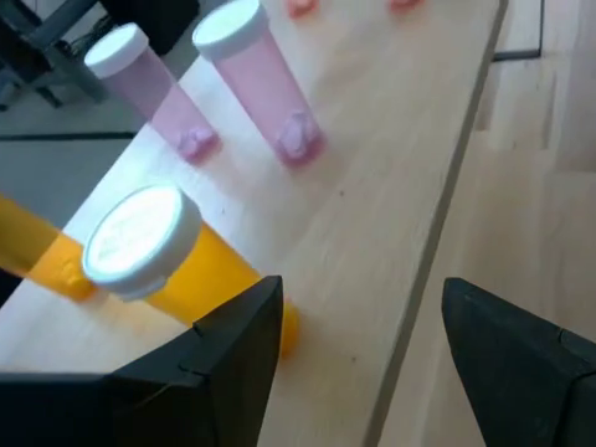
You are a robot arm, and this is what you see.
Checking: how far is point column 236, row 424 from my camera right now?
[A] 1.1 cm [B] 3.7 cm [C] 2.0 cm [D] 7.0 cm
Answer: D
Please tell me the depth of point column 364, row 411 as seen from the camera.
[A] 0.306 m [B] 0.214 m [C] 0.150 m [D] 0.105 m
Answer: D
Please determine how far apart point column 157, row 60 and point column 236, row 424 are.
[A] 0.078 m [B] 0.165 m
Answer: B
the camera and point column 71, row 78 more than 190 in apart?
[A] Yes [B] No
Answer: B
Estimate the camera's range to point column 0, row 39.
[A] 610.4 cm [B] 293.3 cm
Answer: B
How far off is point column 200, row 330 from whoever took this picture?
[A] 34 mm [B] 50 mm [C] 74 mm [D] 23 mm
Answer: C
